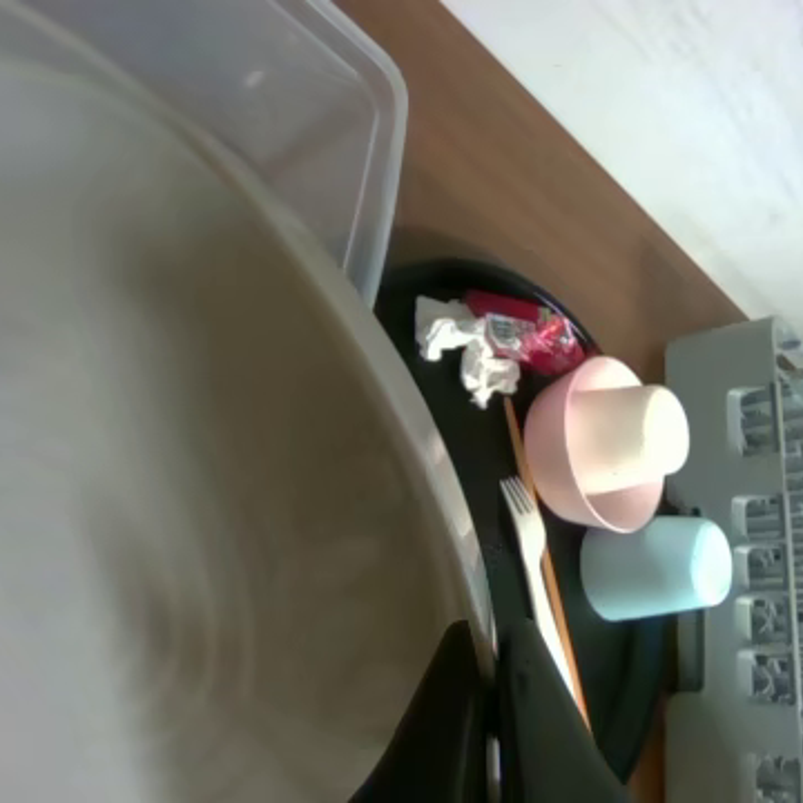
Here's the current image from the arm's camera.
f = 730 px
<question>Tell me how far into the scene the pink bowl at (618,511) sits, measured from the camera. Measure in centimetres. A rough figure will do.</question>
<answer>I'd estimate 49 centimetres.</answer>
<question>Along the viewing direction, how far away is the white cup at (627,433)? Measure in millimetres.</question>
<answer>455 millimetres or so.</answer>
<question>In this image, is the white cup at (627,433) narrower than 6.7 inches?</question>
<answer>Yes.</answer>
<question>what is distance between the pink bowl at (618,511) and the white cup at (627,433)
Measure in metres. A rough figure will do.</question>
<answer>Close to 0.06 metres.</answer>
